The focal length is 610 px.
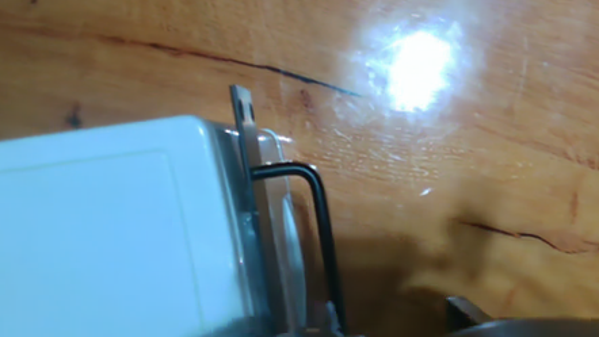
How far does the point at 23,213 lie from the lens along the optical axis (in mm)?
217

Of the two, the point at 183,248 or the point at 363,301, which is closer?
the point at 183,248

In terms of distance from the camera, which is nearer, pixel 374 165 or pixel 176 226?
pixel 176 226

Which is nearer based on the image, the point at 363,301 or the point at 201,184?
the point at 201,184

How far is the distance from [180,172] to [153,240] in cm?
2.6

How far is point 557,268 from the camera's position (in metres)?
0.398

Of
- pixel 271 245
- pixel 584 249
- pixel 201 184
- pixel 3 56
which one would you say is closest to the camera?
pixel 201 184

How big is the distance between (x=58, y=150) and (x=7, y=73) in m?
0.249

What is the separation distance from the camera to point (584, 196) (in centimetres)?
39.5

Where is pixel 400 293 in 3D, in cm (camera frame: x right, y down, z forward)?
(6.7, 8.3, 40.8)

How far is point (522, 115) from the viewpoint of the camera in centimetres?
39.7

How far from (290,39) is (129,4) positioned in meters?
0.113

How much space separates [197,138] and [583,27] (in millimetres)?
290

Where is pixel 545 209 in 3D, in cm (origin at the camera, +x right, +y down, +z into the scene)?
(15.7, 2.6, 39.8)

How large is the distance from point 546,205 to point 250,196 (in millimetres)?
241

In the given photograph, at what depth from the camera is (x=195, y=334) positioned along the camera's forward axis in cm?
21.4

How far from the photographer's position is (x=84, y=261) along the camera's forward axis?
216mm

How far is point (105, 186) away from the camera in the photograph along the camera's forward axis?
0.704ft

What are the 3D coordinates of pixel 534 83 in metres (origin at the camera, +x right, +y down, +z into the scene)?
(0.149, -0.054, 0.396)

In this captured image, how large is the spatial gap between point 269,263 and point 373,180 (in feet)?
0.572

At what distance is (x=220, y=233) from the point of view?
0.702 ft

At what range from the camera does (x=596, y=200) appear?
1.295ft

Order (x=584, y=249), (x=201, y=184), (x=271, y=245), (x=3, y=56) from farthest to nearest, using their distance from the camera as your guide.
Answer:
(x=3, y=56)
(x=584, y=249)
(x=271, y=245)
(x=201, y=184)
